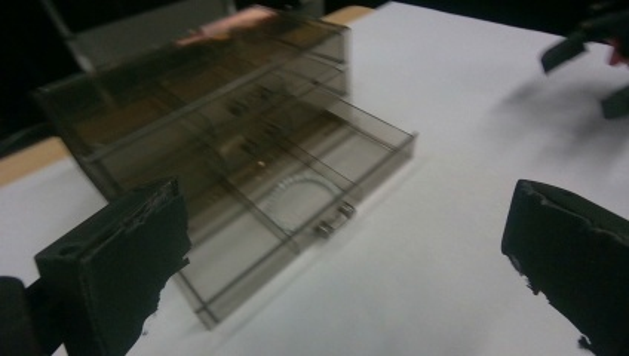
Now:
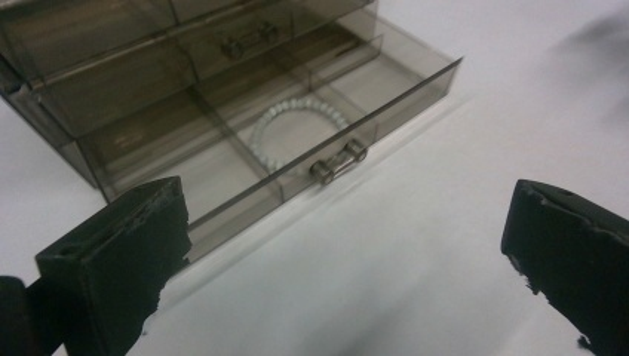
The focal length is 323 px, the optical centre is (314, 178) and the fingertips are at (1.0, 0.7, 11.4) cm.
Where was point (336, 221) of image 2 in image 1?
[338, 265]
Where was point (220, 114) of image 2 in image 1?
[241, 191]
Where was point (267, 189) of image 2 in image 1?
[286, 246]
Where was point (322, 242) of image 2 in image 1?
[330, 281]
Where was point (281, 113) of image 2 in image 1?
[288, 186]
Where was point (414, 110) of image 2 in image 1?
[388, 173]
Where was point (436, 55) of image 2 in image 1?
[400, 131]
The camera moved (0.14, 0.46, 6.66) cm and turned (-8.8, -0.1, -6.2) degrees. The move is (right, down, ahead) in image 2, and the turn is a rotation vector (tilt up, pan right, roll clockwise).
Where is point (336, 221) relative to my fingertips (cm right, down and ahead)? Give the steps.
Same point in image 1: (338, 265)
Lens distortion: small
With the camera's turn undone = (338, 265) rotated by (8.8, 0.1, 6.2) degrees = (331, 216)
Disparity in x = 331 - 336 = -5 px, too small to triangulate
Estimated depth ~ 17.6 cm
Right of the camera = (x - centre x) * depth / focal length = (336 - 314) * 17.6 / 323 = 1.2 cm
Down from the camera = (y - centre y) * depth / focal length = (221 - 178) * 17.6 / 323 = 2.3 cm
From the fingertips = (right, down, depth) - fingertips = (1.2, 2.3, 17.6) - (1.0, 0.7, 11.4) = (0.2, 1.6, 6.2) cm
Between the fingers? no
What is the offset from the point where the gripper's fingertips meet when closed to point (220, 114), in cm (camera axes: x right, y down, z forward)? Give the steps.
Same point in image 1: (241, 191)
Lens distortion: small
With the camera's turn undone = (241, 191) rotated by (8.8, 0.1, 6.2) degrees = (243, 133)
Disparity in x = 243 - 220 = 23 px
Pixels from centre = 243 - 314 = -71 px
Depth = (focal length * move right - pixels from centre * move ahead) / disparity = (323 * 0.14 - (-71) * 6.66) / 23 = (45.22 - (-472.86)) / 23 = 518.08 / 23 = 22.5 cm
Right of the camera = (x - centre x) * depth / focal length = (220 - 314) * 22.5 / 323 = -6.5 cm
Down from the camera = (y - centre y) * depth / focal length = (114 - 178) * 22.5 / 323 = -4.5 cm
From the fingertips = (right, down, depth) - fingertips = (-6.5, -4.5, 22.5) - (1.0, 0.7, 11.4) = (-7.5, -5.2, 11.1) cm
Between the fingers? no
